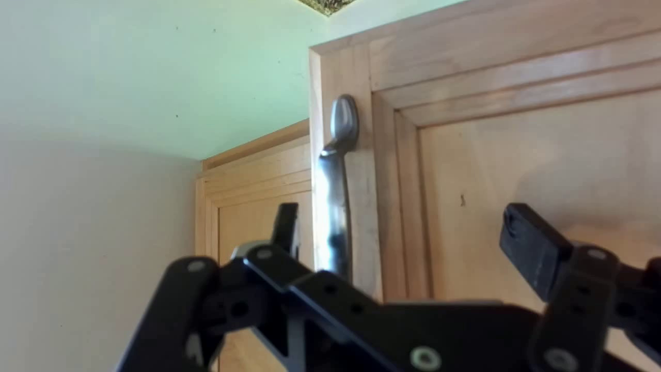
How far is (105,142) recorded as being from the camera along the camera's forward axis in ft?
1.724

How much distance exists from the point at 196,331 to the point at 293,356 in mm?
28

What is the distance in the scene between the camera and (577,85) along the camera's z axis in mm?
175

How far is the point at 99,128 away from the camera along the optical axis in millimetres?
524

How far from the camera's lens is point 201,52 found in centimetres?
65.6

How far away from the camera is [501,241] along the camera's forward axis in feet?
0.539

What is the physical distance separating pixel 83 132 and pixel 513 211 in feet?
1.799

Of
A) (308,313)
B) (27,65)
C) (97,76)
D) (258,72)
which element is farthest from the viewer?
(258,72)

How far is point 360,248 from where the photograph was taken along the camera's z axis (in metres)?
0.201

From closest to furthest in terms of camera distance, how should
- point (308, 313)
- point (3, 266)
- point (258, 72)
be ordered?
point (308, 313) < point (3, 266) < point (258, 72)

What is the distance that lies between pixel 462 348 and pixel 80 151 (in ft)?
1.847

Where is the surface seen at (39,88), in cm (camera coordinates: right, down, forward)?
(-37.6, -12.7, 48.6)

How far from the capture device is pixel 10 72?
18.49 inches

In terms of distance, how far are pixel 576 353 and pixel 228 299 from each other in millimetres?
86

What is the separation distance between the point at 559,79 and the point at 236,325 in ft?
0.571

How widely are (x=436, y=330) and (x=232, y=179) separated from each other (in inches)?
16.98

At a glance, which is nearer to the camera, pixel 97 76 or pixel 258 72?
pixel 97 76

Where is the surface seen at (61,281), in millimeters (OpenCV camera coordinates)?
(-331, 116, 463)

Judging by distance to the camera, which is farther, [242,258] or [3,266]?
[3,266]

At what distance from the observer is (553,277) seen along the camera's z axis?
0.128 meters

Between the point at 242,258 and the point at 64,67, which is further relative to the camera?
the point at 64,67

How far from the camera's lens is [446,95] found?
0.197 metres

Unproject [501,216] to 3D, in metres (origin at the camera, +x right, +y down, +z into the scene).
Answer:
(0.084, 0.015, 0.190)
